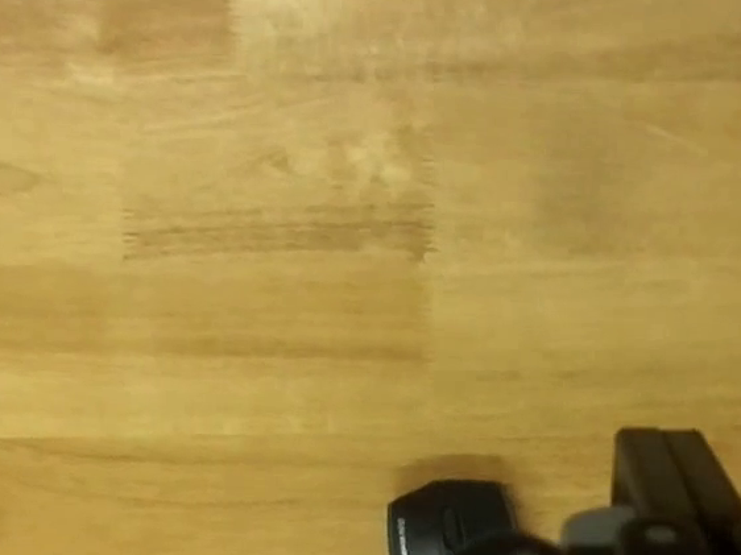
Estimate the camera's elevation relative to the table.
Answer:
43.6 centimetres.
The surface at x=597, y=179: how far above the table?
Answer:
0.0 centimetres.
